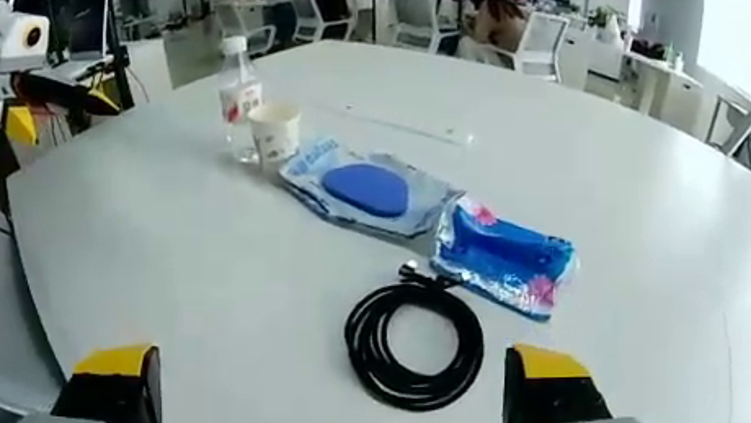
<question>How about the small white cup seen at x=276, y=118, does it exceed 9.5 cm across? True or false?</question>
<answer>False</answer>
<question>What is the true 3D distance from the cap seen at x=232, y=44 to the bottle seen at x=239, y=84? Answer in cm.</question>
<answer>Close to 5.4 cm.</answer>
